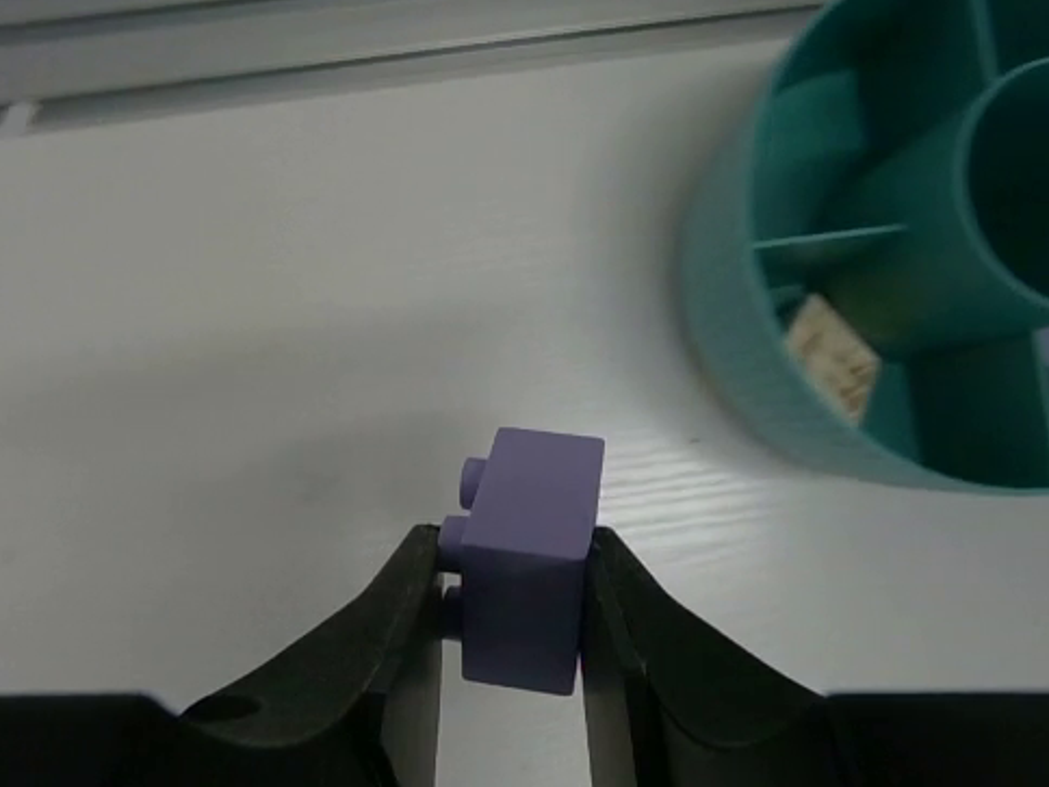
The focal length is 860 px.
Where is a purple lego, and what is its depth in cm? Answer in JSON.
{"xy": [519, 549], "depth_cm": 12.5}
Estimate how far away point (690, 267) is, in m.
0.276
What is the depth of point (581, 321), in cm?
30.5
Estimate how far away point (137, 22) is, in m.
0.318
